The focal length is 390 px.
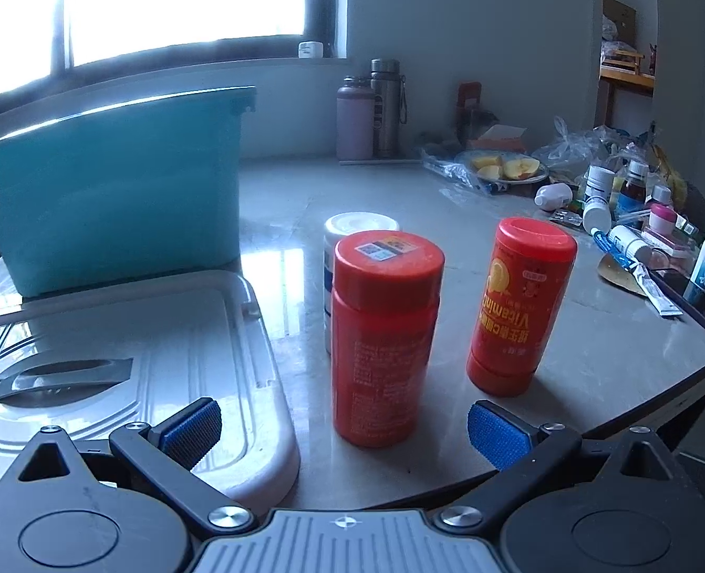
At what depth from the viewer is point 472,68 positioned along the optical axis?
861 mm

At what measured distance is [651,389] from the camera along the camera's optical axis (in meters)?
0.23

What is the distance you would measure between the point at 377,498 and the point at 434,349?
0.13 metres

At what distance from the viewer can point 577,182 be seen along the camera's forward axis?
658 mm

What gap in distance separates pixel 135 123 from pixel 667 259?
646 millimetres

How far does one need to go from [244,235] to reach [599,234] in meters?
0.48

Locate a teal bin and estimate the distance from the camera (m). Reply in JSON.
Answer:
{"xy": [111, 187], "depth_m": 0.291}

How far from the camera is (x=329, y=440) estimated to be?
0.669ft

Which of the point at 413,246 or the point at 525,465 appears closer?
the point at 525,465

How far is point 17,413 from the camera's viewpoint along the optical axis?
0.18m

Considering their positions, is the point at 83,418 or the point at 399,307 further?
the point at 83,418

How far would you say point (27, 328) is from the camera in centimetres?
25.3

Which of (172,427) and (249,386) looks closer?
(172,427)

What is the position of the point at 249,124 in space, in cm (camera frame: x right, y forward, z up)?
(-22.8, 82.1, 36.6)

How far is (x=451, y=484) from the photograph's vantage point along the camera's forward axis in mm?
180

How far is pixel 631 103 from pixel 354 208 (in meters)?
4.28

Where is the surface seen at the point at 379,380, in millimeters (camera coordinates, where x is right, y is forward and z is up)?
(12, 175, -42)

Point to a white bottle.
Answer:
[352, 229]

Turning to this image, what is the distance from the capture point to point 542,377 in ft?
0.82
